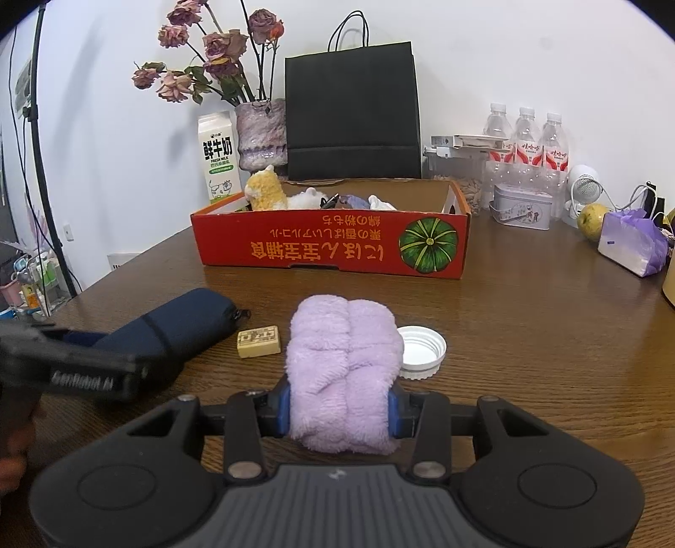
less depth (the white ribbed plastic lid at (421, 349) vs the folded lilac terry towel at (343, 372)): The folded lilac terry towel
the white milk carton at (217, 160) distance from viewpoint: 21.9 inches
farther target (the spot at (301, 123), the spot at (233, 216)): The spot at (301, 123)
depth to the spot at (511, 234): 17.1 inches
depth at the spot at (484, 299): 10.8 inches
